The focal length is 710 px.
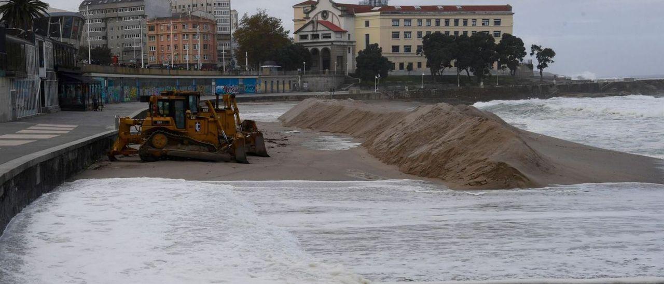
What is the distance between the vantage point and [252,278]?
9453 mm

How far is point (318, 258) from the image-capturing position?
34.8 feet

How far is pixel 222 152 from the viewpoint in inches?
863

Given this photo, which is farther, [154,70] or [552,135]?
[154,70]

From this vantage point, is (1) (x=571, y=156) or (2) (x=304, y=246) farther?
(1) (x=571, y=156)

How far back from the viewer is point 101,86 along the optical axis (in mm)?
55562

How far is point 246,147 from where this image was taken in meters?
23.8

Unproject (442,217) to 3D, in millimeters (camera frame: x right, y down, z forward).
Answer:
(2165, 1476, 13820)

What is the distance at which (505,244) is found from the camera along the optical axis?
11570 mm

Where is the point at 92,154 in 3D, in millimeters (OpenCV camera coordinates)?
(-7276, 386, 21484)

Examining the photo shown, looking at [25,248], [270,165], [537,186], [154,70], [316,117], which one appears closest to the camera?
[25,248]

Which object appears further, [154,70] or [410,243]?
[154,70]

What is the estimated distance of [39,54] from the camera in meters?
38.3

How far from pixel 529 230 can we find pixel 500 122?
18531 millimetres

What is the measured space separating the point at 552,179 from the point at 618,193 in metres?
1.83

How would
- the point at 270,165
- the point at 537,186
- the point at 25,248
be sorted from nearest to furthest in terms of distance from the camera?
the point at 25,248
the point at 537,186
the point at 270,165

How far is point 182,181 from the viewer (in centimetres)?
1781

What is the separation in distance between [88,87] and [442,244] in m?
38.4

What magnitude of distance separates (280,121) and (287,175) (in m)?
30.3

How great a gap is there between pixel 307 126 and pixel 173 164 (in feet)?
72.0

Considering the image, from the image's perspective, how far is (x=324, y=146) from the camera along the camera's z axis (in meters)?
29.6

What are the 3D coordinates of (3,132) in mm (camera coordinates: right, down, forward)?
(-11873, -328, 25578)

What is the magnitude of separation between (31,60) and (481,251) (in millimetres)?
31829
